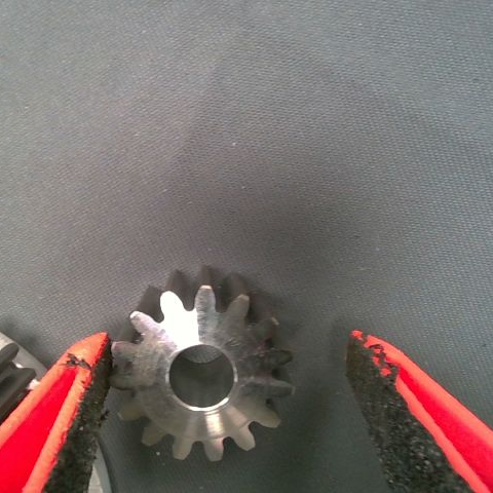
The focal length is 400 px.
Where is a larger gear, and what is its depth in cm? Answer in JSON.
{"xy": [197, 367], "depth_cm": 11.1}
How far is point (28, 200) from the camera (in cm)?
10.9
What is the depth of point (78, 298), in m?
0.114
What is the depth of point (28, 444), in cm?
6.2
